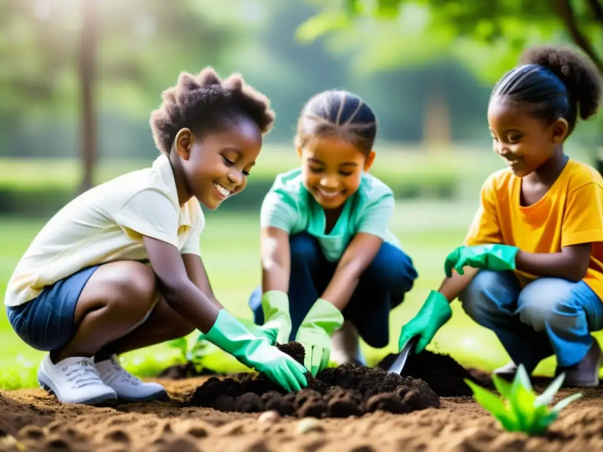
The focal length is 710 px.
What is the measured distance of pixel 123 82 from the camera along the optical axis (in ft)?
49.6

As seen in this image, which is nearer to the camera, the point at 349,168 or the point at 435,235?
the point at 349,168

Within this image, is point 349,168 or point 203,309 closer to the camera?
point 203,309

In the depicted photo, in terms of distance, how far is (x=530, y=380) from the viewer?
2859 mm

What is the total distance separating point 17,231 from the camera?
12.0m

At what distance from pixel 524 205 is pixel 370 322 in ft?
2.54

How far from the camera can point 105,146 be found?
24.3 meters

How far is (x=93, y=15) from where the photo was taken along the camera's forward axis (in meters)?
5.45

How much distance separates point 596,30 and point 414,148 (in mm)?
23009

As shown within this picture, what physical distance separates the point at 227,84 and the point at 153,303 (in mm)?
765

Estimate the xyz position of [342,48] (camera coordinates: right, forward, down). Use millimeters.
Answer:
(1526, 26656, -6620)

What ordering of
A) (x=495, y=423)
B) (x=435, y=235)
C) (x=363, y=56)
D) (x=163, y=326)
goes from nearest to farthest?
(x=495, y=423) → (x=163, y=326) → (x=435, y=235) → (x=363, y=56)

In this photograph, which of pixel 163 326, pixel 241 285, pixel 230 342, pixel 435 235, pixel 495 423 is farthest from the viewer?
pixel 435 235

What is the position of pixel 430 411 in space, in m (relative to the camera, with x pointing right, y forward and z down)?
(0.34, 1.88, 0.49)

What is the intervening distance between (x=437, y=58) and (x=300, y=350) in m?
27.0

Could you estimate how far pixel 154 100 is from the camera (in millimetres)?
19688

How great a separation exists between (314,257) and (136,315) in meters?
0.81

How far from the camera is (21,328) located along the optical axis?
7.61 ft

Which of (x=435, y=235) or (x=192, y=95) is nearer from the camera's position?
(x=192, y=95)

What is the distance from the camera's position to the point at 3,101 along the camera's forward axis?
1773 cm

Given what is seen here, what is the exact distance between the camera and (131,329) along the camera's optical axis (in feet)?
7.85

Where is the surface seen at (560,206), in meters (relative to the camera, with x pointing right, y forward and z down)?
(0.94, 2.58, -0.07)

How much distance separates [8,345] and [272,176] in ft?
39.9
